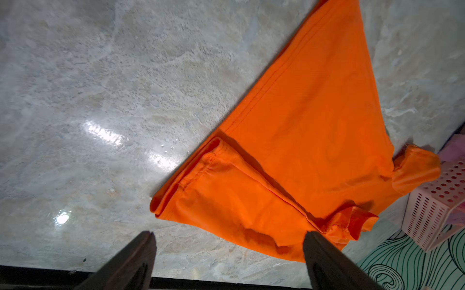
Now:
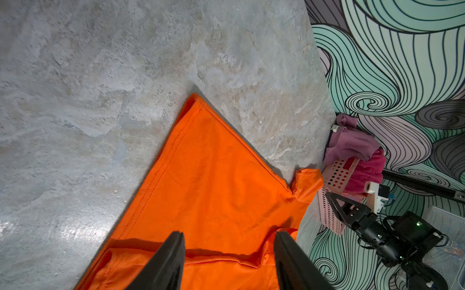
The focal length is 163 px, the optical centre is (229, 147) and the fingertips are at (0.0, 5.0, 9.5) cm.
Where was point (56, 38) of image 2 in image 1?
out of view
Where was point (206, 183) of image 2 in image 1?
[311, 112]
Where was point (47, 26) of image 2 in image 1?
out of view
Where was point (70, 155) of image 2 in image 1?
[212, 16]
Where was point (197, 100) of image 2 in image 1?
out of view
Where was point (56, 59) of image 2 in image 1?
out of view
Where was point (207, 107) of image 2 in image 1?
[354, 0]
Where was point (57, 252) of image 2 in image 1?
[180, 121]
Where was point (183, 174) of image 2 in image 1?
[295, 88]
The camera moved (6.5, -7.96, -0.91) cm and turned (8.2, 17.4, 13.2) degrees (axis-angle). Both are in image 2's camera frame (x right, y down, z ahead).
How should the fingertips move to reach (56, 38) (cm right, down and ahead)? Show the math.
Same point in image 1: out of view, so can't triangulate
Depth ≈ 12.5 cm
Right of the camera ≈ -13.3 cm
Down from the camera ≈ -7.9 cm
From the fingertips = (right, down, depth) − fingertips = (-13.3, -7.9, 12.5) − (0.0, 5.0, 9.5) = (-13.3, -12.9, 3.0) cm
Between the fingers? no
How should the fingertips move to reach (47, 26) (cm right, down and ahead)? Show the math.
Same point in image 1: out of view, so can't triangulate
Depth ≈ 12.1 cm
Right of the camera ≈ -13.5 cm
Down from the camera ≈ -8.4 cm
From the fingertips = (right, down, depth) − fingertips = (-13.5, -8.4, 12.1) − (0.0, 5.0, 9.5) = (-13.5, -13.4, 2.6) cm
Between the fingers? no
